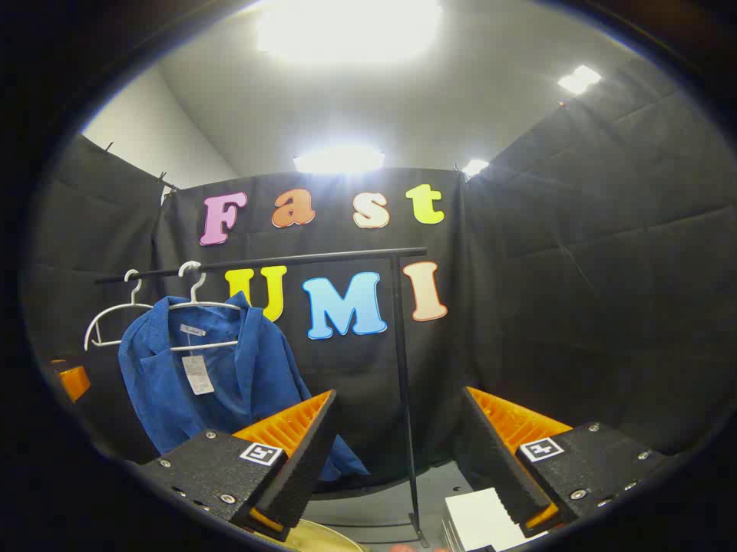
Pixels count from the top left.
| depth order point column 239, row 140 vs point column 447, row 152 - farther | point column 447, row 152 |
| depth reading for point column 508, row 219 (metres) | 0.84 |
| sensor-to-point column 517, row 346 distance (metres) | 0.75 |
